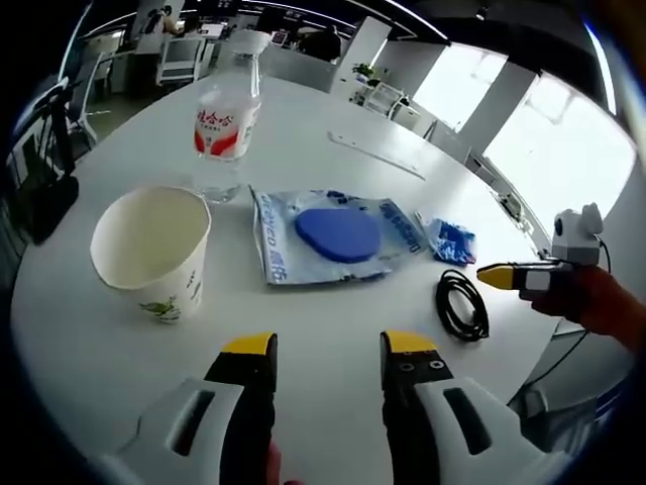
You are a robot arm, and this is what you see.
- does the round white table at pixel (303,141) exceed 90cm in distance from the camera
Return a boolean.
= False
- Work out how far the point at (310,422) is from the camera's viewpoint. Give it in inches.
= 4.4
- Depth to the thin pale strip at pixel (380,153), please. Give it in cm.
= 49.3
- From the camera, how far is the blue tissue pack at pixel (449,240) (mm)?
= 340
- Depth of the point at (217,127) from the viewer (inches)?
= 5.3
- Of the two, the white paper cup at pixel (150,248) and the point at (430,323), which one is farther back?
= point at (430,323)
